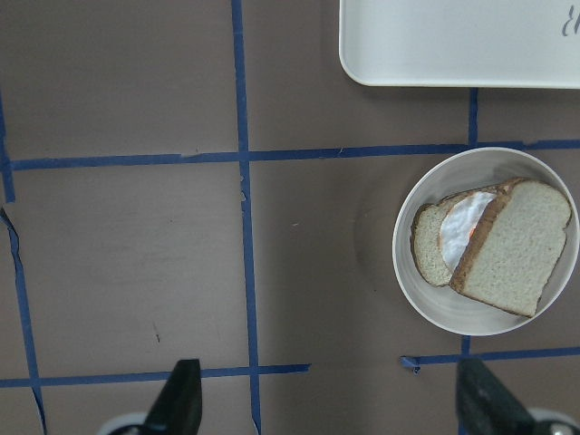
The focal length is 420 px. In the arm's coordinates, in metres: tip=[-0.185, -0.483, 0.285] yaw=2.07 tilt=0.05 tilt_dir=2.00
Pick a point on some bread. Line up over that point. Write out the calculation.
Bread: at (514, 249)
Going straight down, the gripper lands at: (291, 241)
Error right in the picture ≈ 0.222 m
Error up in the picture ≈ -0.008 m
Picture right, in the arm's axes = (cos(yaw), sin(yaw)) = (cos(2.07), sin(2.07)) = (-0.479, 0.878)
Picture up, in the arm's axes = (-sin(yaw), cos(yaw)) = (-0.878, -0.479)
Move = error right * picture right + error up * picture up = 0.222 * (-0.479, 0.878) + (-0.008) * (-0.878, -0.479) = (-0.099, 0.199) m
Goal = tip + move = (-0.185, -0.483) + (-0.099, 0.199) = (-0.284, -0.284) m
Distance to move = sqrt((-0.099)^2 + 0.199^2) = 0.222 m
Lined up to begin with (within 0.02 m)? 0.222 >= 0.02, so no
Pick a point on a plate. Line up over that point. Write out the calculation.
Plate: at (482, 167)
Going straight down, the gripper lands at: (291, 241)
Error right in the picture ≈ 0.200 m
Error up in the picture ≈ 0.075 m
Picture right, in the arm's axes = (cos(yaw), sin(yaw)) = (cos(2.07), sin(2.07)) = (-0.479, 0.878)
Picture up, in the arm's axes = (-sin(yaw), cos(yaw)) = (-0.878, -0.479)
Move = error right * picture right + error up * picture up = 0.200 * (-0.479, 0.878) + 0.075 * (-0.878, -0.479) = (-0.162, 0.140) m
Goal = tip + move = (-0.185, -0.483) + (-0.162, 0.140) = (-0.347, -0.343) m
Distance to move = sqrt((-0.162)^2 + 0.140^2) = 0.214 m
Lined up to begin with (within 0.02 m)? 0.214 >= 0.02, so no
